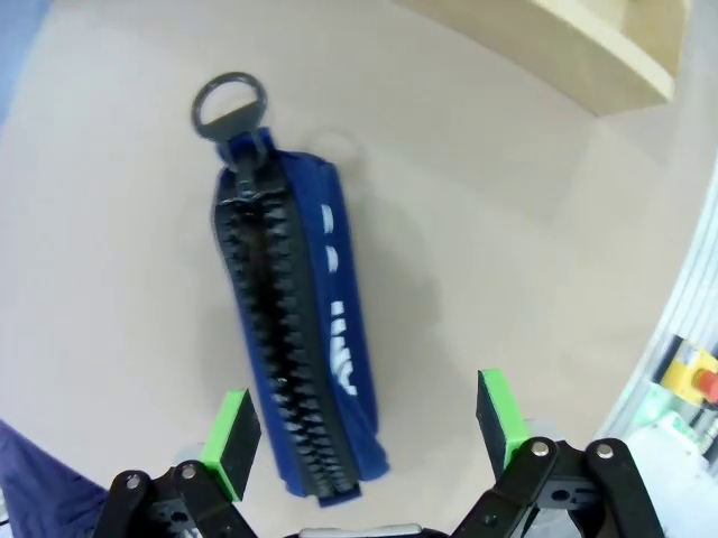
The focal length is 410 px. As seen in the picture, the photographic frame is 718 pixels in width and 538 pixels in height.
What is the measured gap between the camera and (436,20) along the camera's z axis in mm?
242

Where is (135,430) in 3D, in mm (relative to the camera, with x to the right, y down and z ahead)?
(-191, 133, 293)

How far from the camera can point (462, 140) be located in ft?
0.861

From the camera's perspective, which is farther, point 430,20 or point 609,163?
point 609,163

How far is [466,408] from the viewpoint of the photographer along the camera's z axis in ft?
0.997

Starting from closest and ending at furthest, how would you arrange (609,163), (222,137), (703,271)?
(222,137) → (609,163) → (703,271)

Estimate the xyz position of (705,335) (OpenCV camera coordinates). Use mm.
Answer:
(525, 92, 452)

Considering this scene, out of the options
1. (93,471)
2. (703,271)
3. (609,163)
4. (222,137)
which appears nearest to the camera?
(222,137)

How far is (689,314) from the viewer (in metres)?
0.444

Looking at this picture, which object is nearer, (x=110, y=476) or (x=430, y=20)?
(x=430, y=20)

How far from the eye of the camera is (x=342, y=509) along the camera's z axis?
12.56 inches

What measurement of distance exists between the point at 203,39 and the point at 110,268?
0.179 m

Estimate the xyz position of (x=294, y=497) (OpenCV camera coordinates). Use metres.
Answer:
(-0.056, 0.192, 0.313)

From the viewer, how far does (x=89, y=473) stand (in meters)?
0.302

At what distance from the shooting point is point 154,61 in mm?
237

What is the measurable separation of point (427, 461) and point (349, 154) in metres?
0.249

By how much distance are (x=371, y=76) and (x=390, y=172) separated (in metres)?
0.067

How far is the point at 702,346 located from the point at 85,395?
780 mm

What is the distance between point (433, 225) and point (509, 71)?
12.8 centimetres

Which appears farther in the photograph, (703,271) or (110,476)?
(703,271)

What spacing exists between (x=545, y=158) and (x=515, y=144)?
2.7 centimetres

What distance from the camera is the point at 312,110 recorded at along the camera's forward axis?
253 millimetres

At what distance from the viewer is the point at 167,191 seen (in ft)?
0.842
